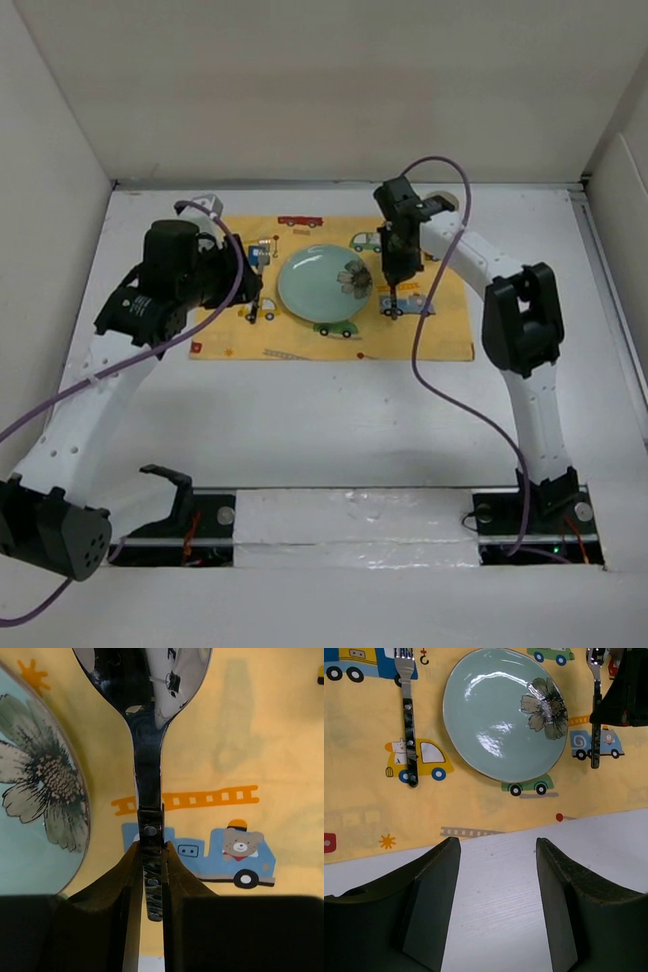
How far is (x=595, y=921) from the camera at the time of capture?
5.1 cm

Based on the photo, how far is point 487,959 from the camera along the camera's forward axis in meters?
0.383

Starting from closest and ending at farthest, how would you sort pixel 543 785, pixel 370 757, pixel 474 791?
pixel 370 757 → pixel 474 791 → pixel 543 785

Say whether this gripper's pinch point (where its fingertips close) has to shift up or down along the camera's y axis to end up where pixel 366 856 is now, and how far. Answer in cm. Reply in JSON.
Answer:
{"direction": "down", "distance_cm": 4.0}

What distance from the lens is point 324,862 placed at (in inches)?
12.90

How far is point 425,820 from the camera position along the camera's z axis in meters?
0.364

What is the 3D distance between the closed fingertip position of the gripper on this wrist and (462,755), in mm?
238

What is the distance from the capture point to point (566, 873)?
8.8cm

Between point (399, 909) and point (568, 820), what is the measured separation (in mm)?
395

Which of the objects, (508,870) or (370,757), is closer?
(370,757)

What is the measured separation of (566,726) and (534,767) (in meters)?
0.091

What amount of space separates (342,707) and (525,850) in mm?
313

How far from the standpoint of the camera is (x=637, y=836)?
47.8 centimetres

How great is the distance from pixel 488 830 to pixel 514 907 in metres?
0.125

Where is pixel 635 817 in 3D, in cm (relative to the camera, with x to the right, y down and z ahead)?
(28.3, 1.5, 47.7)

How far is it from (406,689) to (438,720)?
0.180 ft

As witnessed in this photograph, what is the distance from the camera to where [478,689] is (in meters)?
0.385

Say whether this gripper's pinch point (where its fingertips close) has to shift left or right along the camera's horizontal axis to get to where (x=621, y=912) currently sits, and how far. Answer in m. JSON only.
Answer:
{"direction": "right", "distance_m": 0.017}

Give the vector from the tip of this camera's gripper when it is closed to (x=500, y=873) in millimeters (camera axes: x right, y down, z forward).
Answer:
(15, 76, 245)

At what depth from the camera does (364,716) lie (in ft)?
1.135

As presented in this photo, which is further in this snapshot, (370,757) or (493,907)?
(493,907)

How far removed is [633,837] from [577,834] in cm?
13.0

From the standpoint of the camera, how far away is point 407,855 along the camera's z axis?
35.6 centimetres

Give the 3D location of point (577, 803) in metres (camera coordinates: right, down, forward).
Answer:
(0.157, -0.011, 0.438)

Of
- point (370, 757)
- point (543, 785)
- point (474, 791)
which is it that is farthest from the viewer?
point (543, 785)

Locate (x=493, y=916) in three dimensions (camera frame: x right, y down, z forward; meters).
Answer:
(0.011, 0.158, 0.388)
